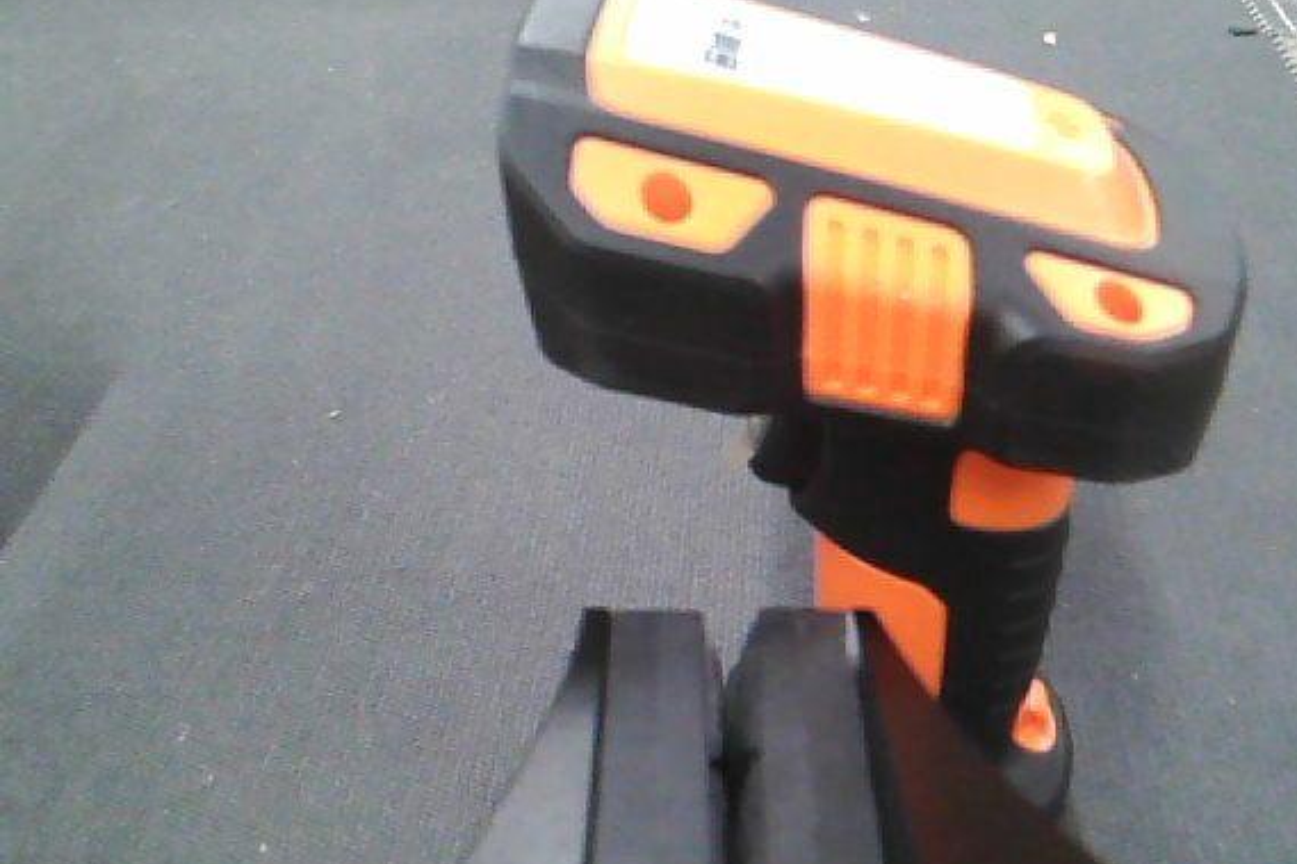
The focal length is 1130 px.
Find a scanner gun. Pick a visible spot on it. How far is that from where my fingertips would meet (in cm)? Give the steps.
Where the fingertips would meet: pixel (734, 672), depth ≈ 12.0 cm
Scanner gun: pixel (881, 222), depth ≈ 13.9 cm
Ahead = object depth - fingertip depth = 13.9 - 12.0 = 1.9 cm
Right of the fingertips ≈ 1.8 cm
Down from the fingertips ≈ -5.1 cm
Straight-line distance = sqrt(ahead^2 + right^2 + down^2) = sqrt(1.9^2 + 1.8^2 + (-5.1)^2) = 5.7 cm
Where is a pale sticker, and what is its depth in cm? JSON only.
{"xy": [821, 69], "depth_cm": 15.2}
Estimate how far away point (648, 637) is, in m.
0.102
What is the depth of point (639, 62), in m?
0.144
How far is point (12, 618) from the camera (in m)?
0.325
